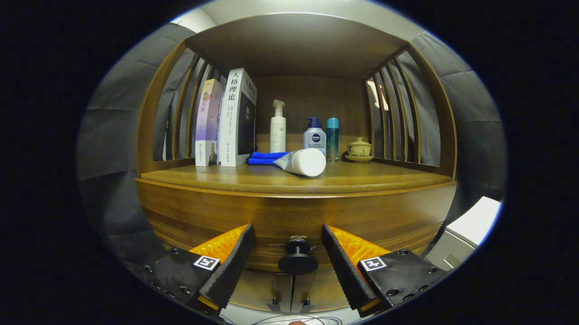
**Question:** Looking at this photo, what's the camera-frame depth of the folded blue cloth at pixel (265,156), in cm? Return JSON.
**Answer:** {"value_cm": 32.2}

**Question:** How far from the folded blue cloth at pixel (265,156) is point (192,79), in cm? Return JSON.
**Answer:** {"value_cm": 31.5}

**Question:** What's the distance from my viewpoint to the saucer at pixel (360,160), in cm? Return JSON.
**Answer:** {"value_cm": 39.1}

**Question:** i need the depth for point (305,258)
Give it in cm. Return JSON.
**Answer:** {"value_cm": 10.7}

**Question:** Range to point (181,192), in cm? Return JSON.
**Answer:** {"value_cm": 14.2}

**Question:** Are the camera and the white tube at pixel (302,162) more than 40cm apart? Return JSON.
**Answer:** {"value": false}

